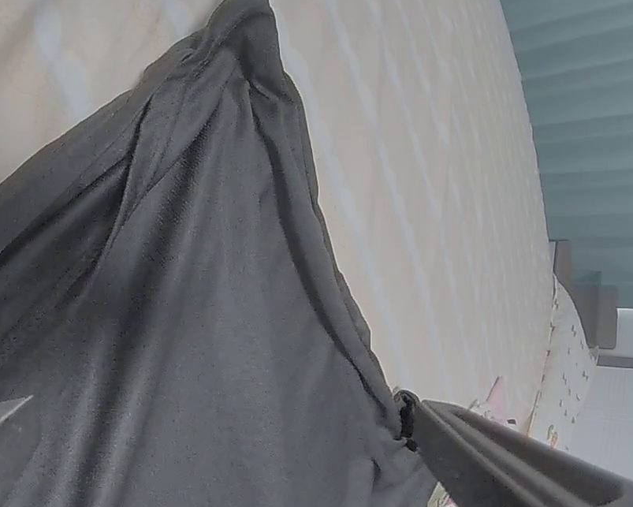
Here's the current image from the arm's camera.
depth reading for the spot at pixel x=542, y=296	123 centimetres.
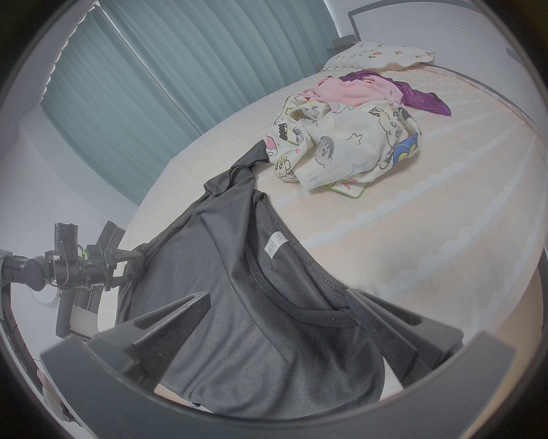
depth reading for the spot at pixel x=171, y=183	60 centimetres.
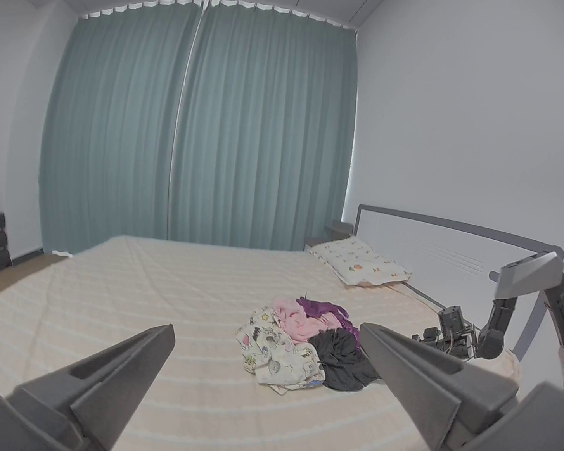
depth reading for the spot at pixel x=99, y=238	155 centimetres.
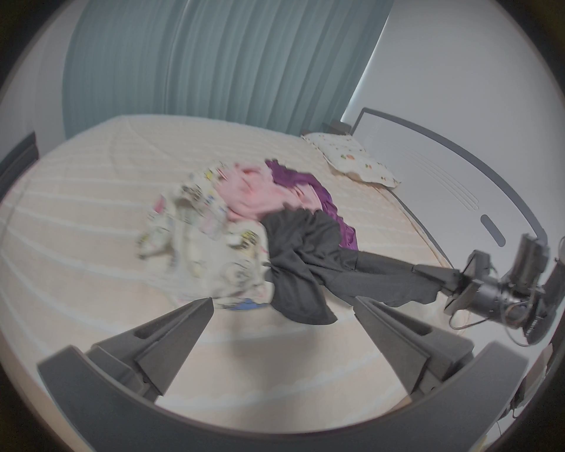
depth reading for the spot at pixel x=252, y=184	24 centimetres.
